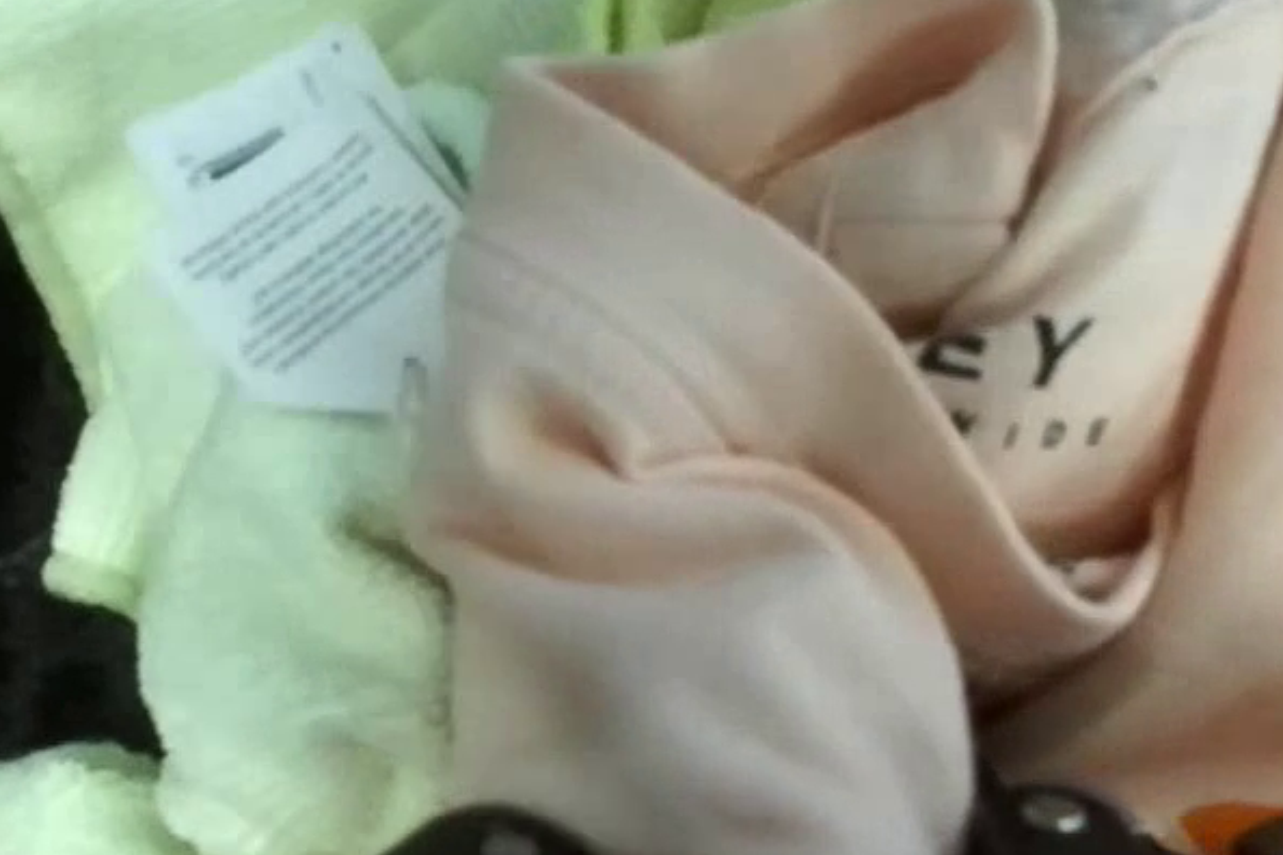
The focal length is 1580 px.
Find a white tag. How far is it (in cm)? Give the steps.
Position in the image: (299, 173)
Endpoints: (182, 306), (444, 179)
Span in the image = √((444 - 182)² + (306 - 179)²) = 291 px
True span ≈ 3.6 cm
Distance = focal length · true span / span in the image = 1580 · 3.6 / 291 = 19.5 cm
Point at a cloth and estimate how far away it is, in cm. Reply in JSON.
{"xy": [940, 163], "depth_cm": 14.4}
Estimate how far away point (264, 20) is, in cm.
20.3
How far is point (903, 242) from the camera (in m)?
0.146
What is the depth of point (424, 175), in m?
0.195
